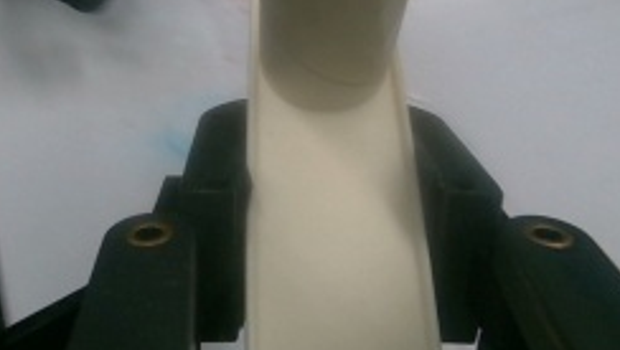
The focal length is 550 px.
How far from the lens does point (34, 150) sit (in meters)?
0.24

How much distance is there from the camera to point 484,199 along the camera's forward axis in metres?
0.08

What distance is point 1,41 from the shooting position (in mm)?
280

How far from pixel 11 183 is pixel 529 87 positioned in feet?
0.93

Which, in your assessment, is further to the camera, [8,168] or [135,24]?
[135,24]

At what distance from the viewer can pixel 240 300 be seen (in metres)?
0.08

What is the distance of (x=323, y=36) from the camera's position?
88 millimetres

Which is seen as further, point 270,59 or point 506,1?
point 506,1

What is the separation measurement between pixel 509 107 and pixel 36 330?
295 millimetres

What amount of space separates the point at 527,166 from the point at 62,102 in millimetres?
236

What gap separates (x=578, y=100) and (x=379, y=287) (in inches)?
11.68

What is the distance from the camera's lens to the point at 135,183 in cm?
24.2

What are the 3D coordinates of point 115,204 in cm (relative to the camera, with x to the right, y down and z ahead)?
(-8.4, 1.3, 23.5)

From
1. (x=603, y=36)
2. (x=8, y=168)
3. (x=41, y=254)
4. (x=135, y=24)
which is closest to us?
(x=41, y=254)

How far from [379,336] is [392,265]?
0.01 metres

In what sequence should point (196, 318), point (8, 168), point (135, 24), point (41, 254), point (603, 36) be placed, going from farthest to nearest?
point (603, 36) → point (135, 24) → point (8, 168) → point (41, 254) → point (196, 318)

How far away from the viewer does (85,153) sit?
0.25 meters

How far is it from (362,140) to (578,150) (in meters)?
0.25

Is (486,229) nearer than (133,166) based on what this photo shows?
Yes

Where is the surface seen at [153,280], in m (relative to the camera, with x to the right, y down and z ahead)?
(-0.018, 0.012, 0.064)

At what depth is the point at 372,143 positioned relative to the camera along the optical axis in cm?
9.3

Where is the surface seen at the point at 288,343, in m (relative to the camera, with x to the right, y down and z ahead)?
(-0.003, 0.023, 0.076)

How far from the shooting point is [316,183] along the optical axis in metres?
0.09
